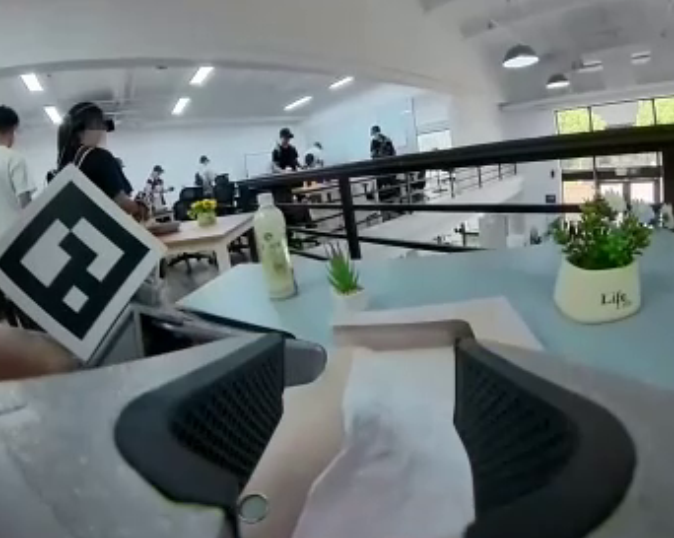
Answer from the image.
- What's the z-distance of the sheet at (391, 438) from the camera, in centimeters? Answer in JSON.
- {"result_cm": 27.1}
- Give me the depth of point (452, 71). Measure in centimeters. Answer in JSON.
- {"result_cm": 433.4}
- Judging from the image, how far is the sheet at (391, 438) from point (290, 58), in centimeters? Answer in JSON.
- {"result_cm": 349.0}
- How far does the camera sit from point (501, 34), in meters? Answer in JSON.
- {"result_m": 4.025}
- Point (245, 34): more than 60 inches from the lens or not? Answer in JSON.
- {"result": true}
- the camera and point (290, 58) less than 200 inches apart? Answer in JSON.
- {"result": true}
